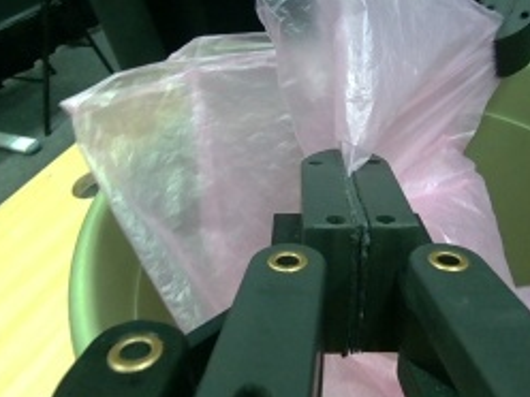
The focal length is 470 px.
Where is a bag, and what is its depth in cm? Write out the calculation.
Position in the image: (201, 161)
Edges: (84, 153), (489, 97)
Apparent size = sqrt((489 - 84)^2 + (153 - 97)^2) = 409 px
Actual size: about 13.7 cm
Depth = focal length * actual size / apparent size = 470 * 13.7 / 409 = 15.7 cm
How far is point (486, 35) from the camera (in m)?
0.147
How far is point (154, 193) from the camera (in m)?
0.150
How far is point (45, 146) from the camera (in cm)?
178.5
